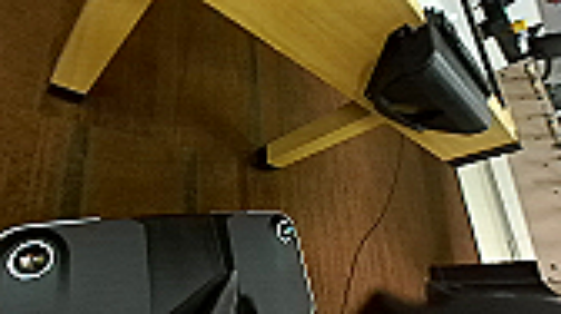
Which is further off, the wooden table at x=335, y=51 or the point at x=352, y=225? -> point at x=352, y=225
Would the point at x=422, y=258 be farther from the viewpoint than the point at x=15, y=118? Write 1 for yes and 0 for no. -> 1
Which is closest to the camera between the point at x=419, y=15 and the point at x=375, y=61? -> point at x=419, y=15
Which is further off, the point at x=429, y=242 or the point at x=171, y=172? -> point at x=429, y=242
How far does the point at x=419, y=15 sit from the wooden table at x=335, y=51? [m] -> 0.099
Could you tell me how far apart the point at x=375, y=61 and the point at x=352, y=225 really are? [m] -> 1.282
